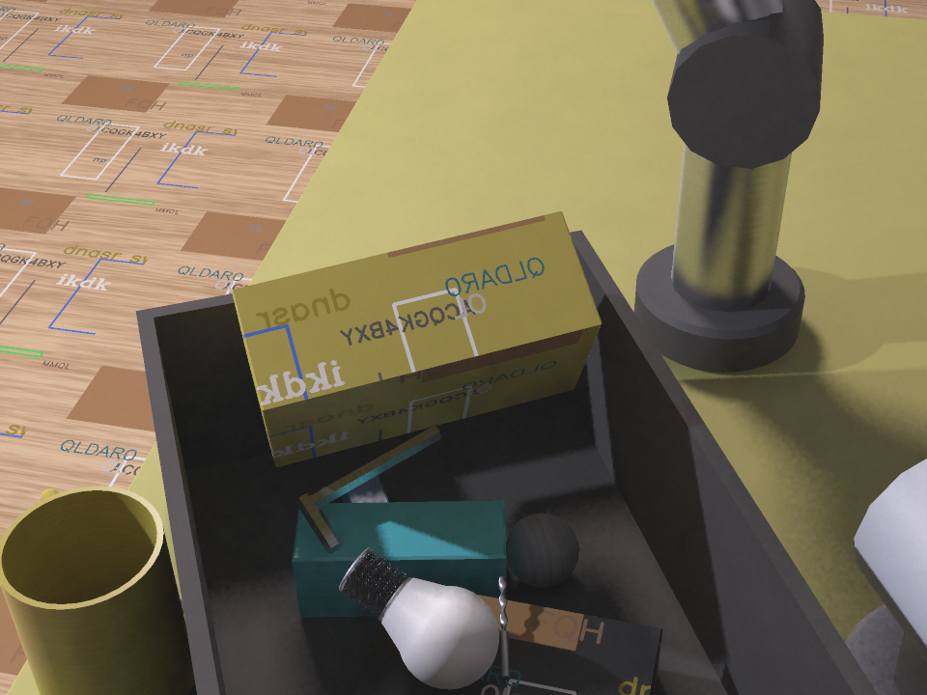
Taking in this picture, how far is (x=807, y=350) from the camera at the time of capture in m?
0.886

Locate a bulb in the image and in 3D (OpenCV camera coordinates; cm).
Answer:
(427,622), at (-1.7, 12.5, 60.8)

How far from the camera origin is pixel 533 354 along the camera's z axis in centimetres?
65.7

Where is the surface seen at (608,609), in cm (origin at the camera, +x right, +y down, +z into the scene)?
(7.8, 14.0, 71.5)

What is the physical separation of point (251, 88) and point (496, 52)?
136.4cm

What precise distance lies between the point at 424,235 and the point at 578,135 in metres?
0.189

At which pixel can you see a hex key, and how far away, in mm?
(354, 479), 700 mm

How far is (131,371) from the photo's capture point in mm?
1869

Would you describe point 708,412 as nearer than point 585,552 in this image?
No

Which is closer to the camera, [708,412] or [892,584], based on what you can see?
[892,584]

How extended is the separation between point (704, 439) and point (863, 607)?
0.506 feet

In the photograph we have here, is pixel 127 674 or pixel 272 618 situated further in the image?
pixel 272 618

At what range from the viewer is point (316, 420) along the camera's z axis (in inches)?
25.69

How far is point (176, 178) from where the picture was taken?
2.263 metres

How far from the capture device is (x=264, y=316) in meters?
0.635

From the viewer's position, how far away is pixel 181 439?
788 millimetres

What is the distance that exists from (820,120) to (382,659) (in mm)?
675

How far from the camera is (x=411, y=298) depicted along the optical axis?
2.110 ft

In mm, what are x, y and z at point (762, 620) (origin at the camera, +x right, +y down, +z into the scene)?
(136, 124, 609)
